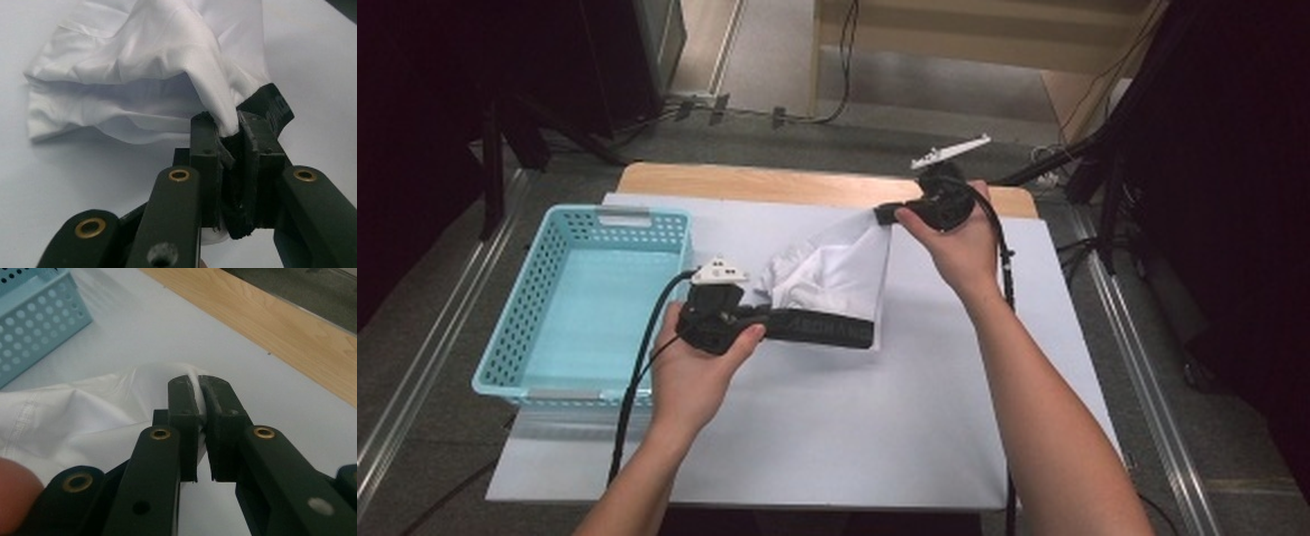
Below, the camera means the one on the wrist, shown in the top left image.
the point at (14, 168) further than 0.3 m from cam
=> No.
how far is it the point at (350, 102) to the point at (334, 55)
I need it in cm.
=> About 8.9 cm.
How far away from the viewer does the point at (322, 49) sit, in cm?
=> Roughly 37.9 cm from the viewpoint.
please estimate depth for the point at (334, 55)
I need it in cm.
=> Roughly 37.7 cm.
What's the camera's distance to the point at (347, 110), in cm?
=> Somewhere near 32.0 cm.
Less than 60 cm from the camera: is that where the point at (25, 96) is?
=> Yes.
